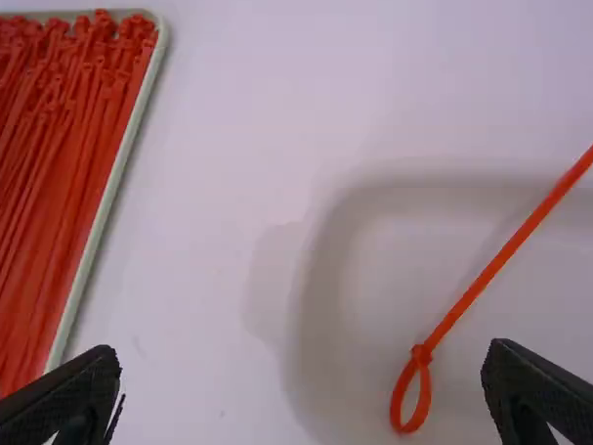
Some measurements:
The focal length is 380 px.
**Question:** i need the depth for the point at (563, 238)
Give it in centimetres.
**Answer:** 19.6 cm.

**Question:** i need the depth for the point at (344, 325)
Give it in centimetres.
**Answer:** 21.7 cm.

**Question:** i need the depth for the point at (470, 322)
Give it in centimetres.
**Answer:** 19.9 cm.

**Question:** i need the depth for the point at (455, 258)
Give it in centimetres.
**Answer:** 20.9 cm.

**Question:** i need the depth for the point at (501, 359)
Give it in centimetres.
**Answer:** 8.7 cm.

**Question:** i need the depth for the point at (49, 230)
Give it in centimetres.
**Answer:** 28.4 cm.

